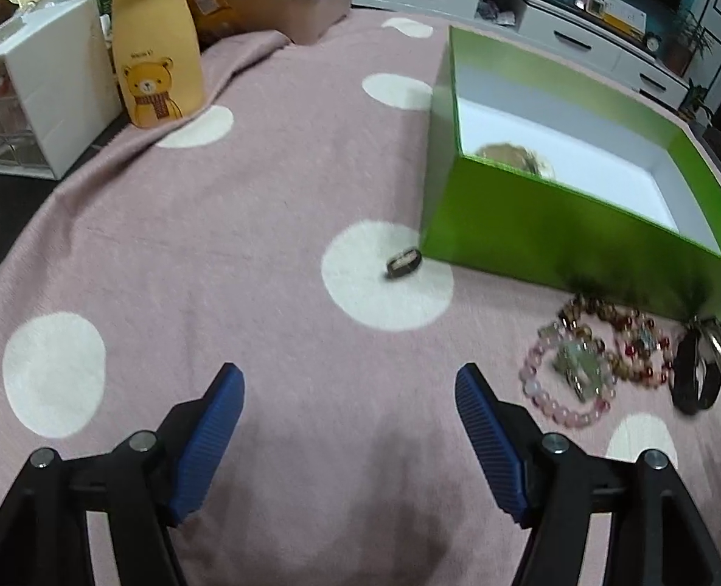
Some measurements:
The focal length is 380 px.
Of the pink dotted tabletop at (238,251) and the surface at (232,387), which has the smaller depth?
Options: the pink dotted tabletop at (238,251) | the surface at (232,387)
the surface at (232,387)
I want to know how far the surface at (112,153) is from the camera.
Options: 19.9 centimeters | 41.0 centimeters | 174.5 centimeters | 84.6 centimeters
19.9 centimeters
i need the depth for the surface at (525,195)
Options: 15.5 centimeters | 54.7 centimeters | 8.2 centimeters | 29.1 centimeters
15.5 centimeters
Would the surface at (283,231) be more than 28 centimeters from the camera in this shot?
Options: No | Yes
No
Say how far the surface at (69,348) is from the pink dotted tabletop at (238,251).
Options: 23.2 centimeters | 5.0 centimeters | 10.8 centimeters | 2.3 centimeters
10.8 centimeters
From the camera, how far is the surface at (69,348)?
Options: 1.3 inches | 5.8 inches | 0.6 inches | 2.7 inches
5.8 inches
